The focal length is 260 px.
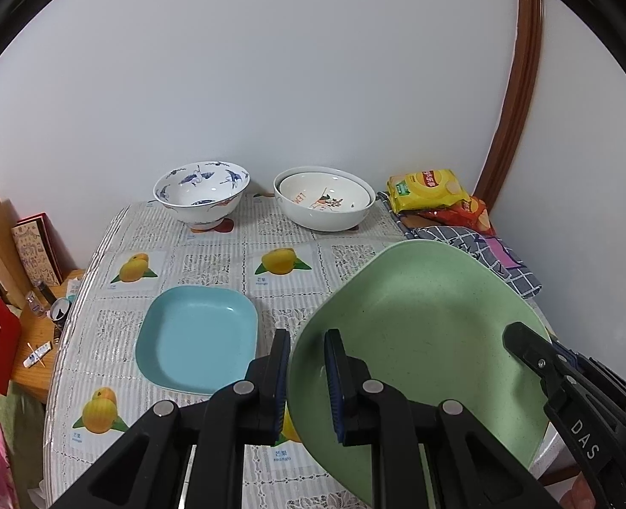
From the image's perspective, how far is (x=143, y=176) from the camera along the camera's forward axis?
1.583 ft

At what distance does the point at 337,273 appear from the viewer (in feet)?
1.37

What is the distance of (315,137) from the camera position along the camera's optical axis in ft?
1.75

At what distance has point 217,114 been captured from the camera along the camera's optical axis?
453 mm

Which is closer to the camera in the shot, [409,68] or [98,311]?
[98,311]

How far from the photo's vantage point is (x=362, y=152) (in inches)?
22.69

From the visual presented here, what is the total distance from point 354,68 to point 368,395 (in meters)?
0.58

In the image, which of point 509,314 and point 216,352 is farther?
point 216,352

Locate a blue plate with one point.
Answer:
(197, 337)

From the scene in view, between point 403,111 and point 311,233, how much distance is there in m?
0.37

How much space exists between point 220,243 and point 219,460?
1.381 feet

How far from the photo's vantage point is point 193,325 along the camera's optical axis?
0.30 m

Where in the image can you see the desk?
[208, 265]

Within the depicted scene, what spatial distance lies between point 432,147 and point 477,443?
694 mm

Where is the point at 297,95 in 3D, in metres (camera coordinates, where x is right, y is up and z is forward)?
(-0.029, 0.327, 0.466)

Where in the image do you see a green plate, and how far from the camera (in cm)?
[421, 341], 14.3 cm

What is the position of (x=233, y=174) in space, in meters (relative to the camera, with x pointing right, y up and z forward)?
(-0.160, 0.164, 0.498)

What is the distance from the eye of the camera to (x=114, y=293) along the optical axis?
319 mm

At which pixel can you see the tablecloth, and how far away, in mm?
(282,458), 204 mm

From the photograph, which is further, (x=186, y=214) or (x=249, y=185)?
(x=249, y=185)

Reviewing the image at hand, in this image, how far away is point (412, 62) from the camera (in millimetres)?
443
